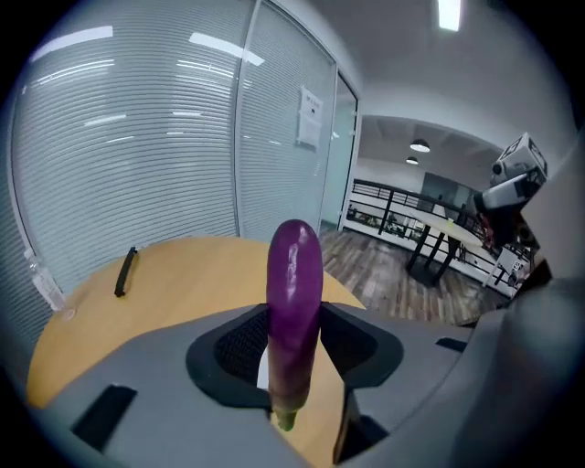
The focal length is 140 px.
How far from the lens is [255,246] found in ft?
1.710

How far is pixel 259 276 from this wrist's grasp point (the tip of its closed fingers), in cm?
29.3

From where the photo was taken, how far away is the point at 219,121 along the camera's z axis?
1.726 feet

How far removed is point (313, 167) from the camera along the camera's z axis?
4.122 ft

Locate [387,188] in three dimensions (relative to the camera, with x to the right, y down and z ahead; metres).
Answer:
(1.654, -0.830, 2.087)

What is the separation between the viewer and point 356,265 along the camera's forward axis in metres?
1.611

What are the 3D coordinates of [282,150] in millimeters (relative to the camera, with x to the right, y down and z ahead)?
(-69, -622, 910)

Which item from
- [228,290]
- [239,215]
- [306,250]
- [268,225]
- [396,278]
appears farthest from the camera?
[396,278]

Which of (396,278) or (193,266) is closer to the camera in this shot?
(193,266)

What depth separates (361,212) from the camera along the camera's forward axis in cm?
245.1

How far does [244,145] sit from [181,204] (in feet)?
1.524

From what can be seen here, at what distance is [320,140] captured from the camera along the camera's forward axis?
1.185 metres

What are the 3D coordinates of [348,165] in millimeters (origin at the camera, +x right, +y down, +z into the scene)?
(927, -1161, 2058)

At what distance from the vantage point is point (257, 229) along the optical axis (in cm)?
99.8

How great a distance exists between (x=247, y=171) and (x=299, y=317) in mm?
853

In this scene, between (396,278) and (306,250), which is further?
(396,278)

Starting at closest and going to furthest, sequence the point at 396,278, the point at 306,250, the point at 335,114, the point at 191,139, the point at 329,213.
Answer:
1. the point at 306,250
2. the point at 191,139
3. the point at 335,114
4. the point at 396,278
5. the point at 329,213

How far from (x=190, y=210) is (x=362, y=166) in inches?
185.24

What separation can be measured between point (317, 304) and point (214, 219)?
2.540 ft

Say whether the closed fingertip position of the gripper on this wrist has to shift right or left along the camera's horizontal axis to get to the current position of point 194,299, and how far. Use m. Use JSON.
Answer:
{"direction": "left", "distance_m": 0.247}

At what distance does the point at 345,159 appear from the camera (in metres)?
1.885

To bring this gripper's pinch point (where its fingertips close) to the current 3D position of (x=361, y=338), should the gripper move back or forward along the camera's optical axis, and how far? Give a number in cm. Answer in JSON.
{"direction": "back", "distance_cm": 5.4}

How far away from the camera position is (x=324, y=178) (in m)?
1.498

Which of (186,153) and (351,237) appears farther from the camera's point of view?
(351,237)

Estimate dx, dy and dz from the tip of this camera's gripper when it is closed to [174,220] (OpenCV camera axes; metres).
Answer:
(-0.566, -0.126, 0.427)

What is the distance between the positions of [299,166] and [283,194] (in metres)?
0.285

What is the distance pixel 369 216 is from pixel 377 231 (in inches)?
13.43
